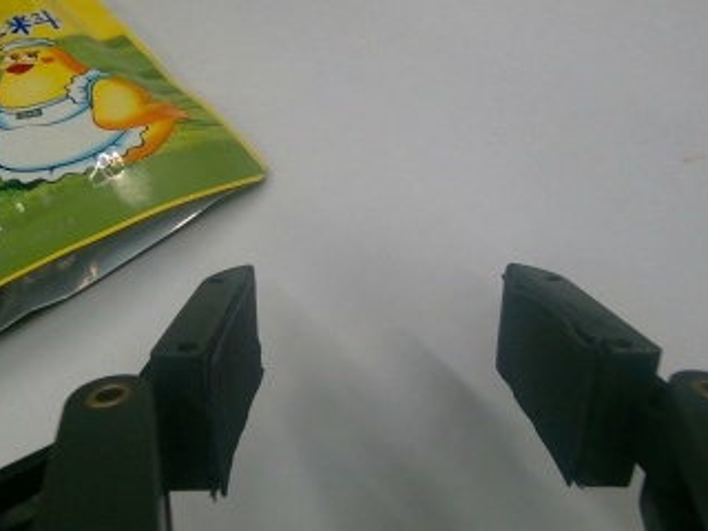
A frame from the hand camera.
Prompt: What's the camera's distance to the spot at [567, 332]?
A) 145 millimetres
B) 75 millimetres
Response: B

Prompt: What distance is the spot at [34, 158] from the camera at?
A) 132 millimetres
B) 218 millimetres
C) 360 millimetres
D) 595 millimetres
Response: A

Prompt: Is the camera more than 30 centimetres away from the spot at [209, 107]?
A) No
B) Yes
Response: A

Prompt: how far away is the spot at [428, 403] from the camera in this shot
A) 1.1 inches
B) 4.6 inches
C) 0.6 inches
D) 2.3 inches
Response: B

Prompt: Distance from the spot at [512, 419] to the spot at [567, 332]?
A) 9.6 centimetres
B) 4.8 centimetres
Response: B

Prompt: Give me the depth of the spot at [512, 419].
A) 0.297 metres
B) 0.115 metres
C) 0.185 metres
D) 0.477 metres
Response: B

